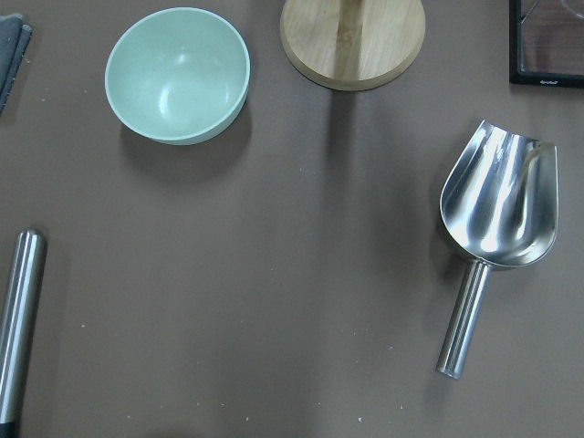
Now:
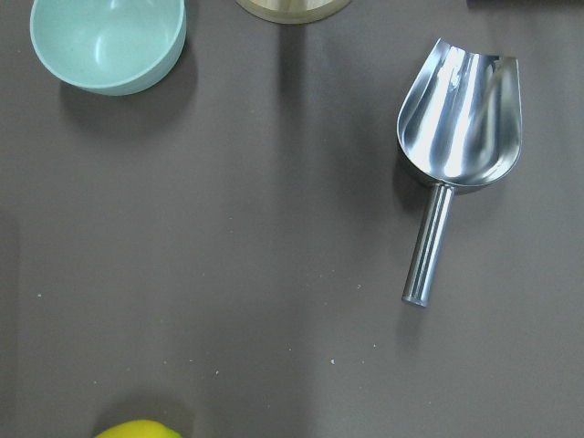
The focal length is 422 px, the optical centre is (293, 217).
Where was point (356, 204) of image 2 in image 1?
[393, 268]
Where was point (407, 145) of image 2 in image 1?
[448, 218]
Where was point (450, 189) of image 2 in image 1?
[487, 266]
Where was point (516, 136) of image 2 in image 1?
[552, 221]
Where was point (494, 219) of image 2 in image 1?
[524, 295]
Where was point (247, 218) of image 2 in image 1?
[288, 271]
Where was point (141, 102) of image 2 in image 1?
[197, 151]
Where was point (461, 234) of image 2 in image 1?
[492, 307]
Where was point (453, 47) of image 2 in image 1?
[495, 128]
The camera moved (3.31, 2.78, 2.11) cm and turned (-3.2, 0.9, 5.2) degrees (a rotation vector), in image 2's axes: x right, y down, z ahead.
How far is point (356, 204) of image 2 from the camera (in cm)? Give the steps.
Same point in image 1: (393, 268)
Lens distortion: small
With the camera's turn undone = (393, 268) rotated by (3.2, -0.9, -5.2) degrees = (389, 235)
Disparity in x = 389 - 356 = 33 px
Pixels from centre = 389 - 293 = 96 px
Depth = (focal length * move right - pixels from centre * move ahead) / disparity = (422 * 3.31 - 96 * 2.11) / 33 = (1396.82 - 202.56) / 33 = 1194.26 / 33 = 36.2 cm
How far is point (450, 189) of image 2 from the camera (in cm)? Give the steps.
Same point in image 1: (487, 266)
Lens distortion: small
With the camera's turn undone = (487, 266) rotated by (3.2, -0.9, -5.2) degrees = (481, 225)
Disparity in y = 225 - 189 = 36 px
Pixels from centre = 225 - 217 = 8 px
Depth = (focal length * move down - pixels from centre * move ahead) / disparity = (422 * 2.78 - 8 * 2.11) / 36 = (1173.16 - 16.88) / 36 = 1156.28 / 36 = 32.1 cm
